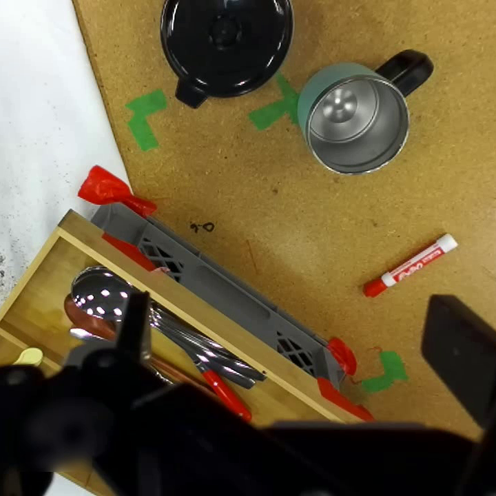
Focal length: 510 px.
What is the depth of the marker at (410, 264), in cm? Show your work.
Physical size ≈ 12.2 cm
Edge pixels: (363, 293), (454, 238)
Size in pixels = √((454 - 363)² + (293 - 238)²) = 106 px
Distance = focal length × physical size / size in pixels = 510 × 12.2 / 106 = 58.7 cm
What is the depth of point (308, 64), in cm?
53.8
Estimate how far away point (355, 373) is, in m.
0.707
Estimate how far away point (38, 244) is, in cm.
67.1
